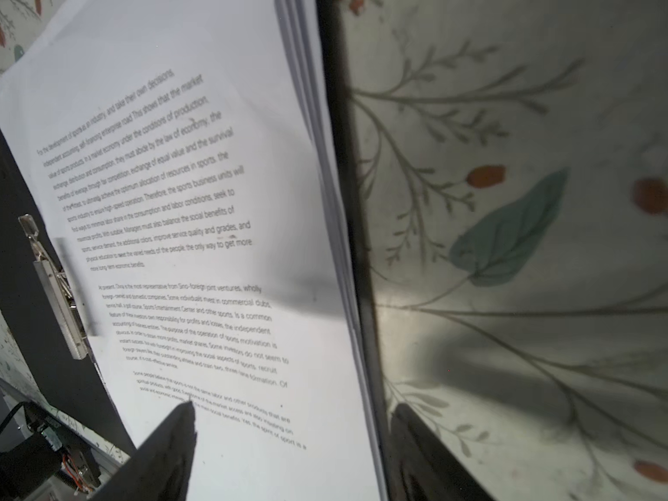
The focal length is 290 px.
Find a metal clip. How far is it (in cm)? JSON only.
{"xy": [52, 277], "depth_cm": 21.0}
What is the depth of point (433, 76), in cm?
7.5
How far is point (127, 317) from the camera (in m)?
0.189
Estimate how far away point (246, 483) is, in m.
0.185
